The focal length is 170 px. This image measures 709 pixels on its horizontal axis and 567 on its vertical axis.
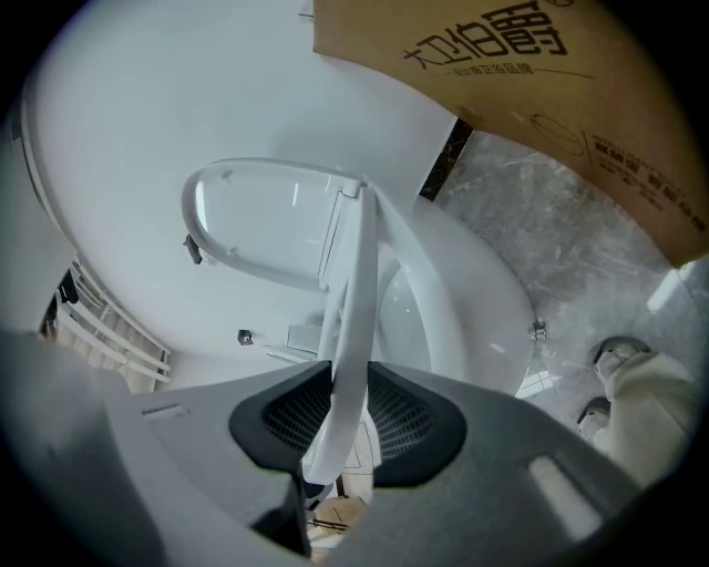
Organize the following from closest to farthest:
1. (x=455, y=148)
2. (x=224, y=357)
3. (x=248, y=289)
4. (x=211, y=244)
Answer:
(x=211, y=244), (x=455, y=148), (x=248, y=289), (x=224, y=357)

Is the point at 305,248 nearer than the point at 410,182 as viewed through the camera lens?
Yes

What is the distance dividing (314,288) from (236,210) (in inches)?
13.65

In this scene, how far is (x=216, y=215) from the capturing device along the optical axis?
40.4 centimetres

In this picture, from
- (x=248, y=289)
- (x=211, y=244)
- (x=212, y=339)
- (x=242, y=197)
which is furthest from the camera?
(x=212, y=339)

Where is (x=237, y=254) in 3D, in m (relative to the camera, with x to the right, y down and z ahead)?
(-0.383, -0.088, 0.507)

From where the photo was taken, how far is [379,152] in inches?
21.30

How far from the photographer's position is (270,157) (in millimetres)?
488

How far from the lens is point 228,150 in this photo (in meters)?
0.425

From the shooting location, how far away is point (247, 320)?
1.118 metres

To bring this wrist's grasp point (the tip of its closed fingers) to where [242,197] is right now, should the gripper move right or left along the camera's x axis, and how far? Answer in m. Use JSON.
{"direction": "left", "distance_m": 0.282}

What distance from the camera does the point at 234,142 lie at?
1.354ft

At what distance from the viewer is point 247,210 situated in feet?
1.330

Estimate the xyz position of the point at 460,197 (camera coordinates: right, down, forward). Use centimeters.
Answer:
(46.1, -34.1, 57.7)

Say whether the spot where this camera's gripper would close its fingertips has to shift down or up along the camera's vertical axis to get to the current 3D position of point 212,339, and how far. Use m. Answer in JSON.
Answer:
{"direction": "down", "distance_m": 0.506}

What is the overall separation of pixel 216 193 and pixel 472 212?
859 mm

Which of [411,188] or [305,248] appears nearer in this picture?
[305,248]

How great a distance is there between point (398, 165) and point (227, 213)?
64.1 cm

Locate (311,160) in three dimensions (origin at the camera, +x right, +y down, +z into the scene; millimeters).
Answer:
(-137, -439, 526)

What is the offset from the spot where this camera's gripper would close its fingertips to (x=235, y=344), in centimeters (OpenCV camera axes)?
(-108.7, 57.5, 125.5)

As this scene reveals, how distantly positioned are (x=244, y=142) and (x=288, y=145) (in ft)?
0.529

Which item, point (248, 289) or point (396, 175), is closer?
point (396, 175)

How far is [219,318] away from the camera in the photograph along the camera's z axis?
105.6cm

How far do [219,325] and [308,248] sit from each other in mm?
1194

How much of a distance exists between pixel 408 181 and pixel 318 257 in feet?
1.693

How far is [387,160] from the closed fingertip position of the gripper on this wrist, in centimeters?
71.5

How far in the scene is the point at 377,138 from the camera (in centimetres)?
50.4
